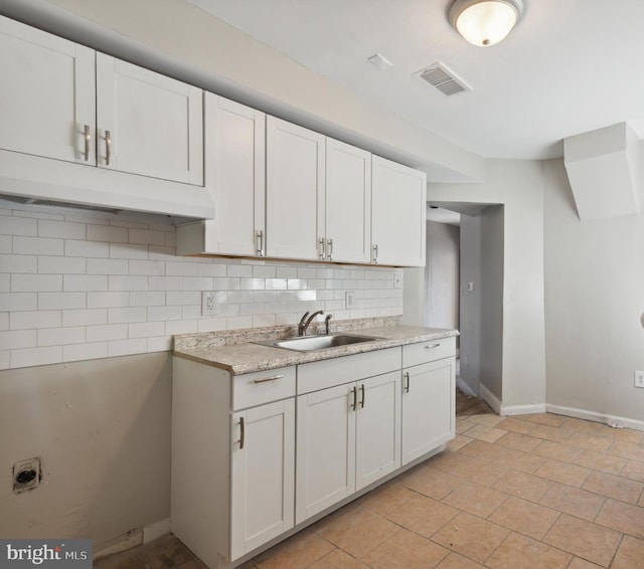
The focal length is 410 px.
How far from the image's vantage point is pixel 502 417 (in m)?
3.99

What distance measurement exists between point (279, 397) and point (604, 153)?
3290mm

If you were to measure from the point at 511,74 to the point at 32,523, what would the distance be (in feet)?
11.1

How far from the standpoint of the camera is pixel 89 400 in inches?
76.2

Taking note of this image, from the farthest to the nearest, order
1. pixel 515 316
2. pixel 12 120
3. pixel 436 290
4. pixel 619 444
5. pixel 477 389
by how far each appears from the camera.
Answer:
pixel 436 290, pixel 477 389, pixel 515 316, pixel 619 444, pixel 12 120

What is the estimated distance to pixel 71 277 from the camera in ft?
6.17

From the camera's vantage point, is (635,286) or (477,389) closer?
(635,286)

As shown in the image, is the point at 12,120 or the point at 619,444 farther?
the point at 619,444

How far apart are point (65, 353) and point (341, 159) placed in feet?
6.31

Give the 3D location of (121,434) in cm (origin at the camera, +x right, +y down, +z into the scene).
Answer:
(-100, 75, 204)

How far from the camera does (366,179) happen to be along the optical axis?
2891 mm

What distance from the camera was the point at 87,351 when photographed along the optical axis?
1923mm

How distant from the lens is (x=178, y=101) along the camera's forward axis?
1900 millimetres

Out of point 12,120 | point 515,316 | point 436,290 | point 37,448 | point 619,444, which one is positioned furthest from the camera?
point 436,290

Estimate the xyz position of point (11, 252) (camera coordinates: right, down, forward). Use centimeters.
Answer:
(-131, -13, 172)

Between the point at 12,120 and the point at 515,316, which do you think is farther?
the point at 515,316

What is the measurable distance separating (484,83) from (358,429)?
2.26 metres

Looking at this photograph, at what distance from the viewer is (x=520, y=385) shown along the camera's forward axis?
4.09 m

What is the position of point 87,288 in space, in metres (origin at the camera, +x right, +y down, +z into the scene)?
(-1.10, 0.02, 1.92)

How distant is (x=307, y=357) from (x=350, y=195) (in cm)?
123

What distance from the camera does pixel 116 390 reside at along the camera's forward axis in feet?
6.61

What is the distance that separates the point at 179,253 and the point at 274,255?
508 millimetres

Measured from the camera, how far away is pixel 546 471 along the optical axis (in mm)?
2850
